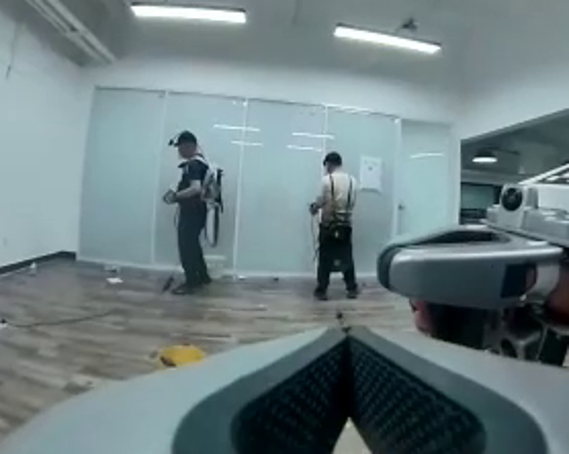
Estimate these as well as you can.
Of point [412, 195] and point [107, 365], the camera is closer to point [107, 365].
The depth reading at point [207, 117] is 3.94 meters.
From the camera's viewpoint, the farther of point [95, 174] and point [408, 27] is point [95, 174].
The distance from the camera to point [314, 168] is 4.02 meters.
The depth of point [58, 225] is 3.78 meters.
